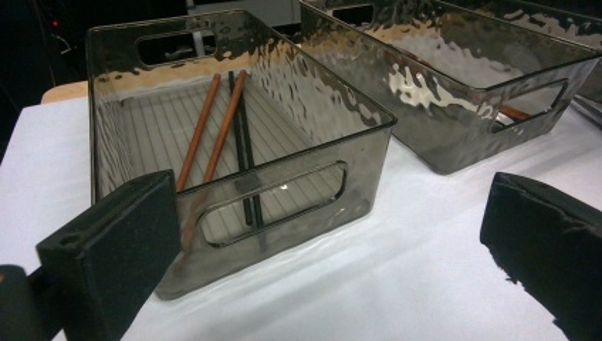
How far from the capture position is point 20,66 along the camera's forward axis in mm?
1029

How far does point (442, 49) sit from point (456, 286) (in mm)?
312

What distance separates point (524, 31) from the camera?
295 millimetres

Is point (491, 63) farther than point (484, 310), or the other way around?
point (491, 63)

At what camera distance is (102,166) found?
0.501 feet

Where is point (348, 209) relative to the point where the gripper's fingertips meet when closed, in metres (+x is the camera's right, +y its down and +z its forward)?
(0.021, 0.018, 0.089)

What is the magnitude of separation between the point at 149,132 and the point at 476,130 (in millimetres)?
280

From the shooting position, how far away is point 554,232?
6.3 centimetres

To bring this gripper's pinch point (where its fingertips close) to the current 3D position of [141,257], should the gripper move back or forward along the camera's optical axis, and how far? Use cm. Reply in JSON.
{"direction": "back", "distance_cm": 4.6}

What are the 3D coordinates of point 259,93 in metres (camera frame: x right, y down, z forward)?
(-0.047, -0.087, 0.345)

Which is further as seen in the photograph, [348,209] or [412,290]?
[348,209]

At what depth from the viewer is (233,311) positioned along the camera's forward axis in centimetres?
16.9

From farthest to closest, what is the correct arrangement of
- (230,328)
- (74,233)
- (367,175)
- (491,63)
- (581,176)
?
1. (491,63)
2. (581,176)
3. (367,175)
4. (230,328)
5. (74,233)

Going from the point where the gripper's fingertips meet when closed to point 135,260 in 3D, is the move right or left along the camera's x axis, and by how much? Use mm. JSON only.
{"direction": "left", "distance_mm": 45}

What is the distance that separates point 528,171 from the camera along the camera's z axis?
25.6cm

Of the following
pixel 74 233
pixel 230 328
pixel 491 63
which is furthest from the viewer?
pixel 491 63

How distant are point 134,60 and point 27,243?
0.20 meters

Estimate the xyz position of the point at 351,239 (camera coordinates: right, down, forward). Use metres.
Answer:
(0.033, 0.045, 0.205)

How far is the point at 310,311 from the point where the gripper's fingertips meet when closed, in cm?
9.0

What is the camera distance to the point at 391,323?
0.540 ft

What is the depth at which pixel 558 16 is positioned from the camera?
1.107 ft

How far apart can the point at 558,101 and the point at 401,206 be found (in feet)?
0.57

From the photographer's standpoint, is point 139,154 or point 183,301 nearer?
point 183,301

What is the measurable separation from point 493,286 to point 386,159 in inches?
4.82

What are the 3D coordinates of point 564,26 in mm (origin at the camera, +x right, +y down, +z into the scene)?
(288, -158, 335)

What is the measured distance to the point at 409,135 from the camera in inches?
10.56
